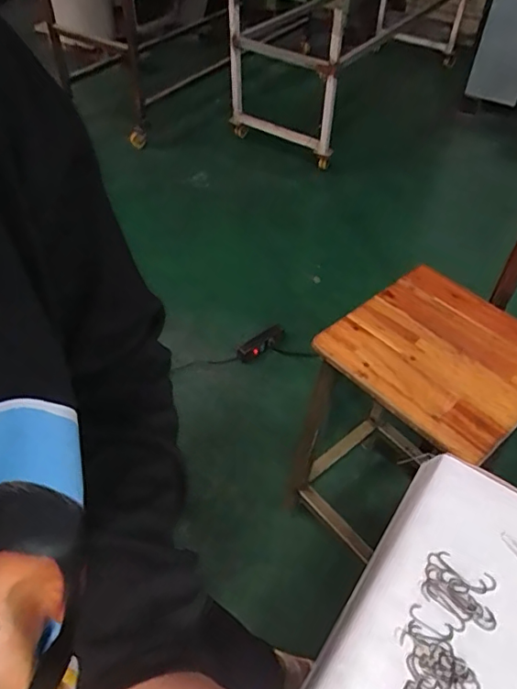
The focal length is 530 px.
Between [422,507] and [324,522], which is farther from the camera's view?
[324,522]

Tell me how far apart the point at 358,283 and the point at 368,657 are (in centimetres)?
155.0

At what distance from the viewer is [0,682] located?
0.821 ft

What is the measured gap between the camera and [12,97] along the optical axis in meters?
0.23

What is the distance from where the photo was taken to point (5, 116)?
0.767 ft

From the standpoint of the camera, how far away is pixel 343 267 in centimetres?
186.9

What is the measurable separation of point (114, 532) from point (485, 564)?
1.074 ft

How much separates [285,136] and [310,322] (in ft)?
3.08

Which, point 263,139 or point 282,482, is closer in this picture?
point 282,482

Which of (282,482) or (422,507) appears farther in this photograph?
(282,482)

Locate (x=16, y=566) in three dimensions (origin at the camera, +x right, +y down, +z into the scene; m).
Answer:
(-0.109, 0.099, 0.236)

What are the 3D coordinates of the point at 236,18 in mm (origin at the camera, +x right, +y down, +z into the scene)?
(-83, -1258, 2032)

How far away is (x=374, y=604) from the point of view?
1.367 feet

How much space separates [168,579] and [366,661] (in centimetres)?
21.7

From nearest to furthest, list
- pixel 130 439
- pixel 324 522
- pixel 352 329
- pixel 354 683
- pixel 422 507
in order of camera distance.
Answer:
pixel 130 439 < pixel 354 683 < pixel 422 507 < pixel 352 329 < pixel 324 522

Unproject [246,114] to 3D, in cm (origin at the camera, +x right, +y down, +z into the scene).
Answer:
(-5.4, -100.7, 229.9)

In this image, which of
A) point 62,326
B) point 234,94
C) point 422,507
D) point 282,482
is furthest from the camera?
point 234,94

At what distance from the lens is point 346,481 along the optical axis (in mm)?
1323

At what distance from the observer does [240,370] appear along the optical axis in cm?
149.9

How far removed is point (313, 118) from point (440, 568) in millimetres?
1988

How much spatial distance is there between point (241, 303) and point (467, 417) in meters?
1.20

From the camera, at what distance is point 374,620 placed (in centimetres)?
40.9

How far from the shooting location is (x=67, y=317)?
27.5cm
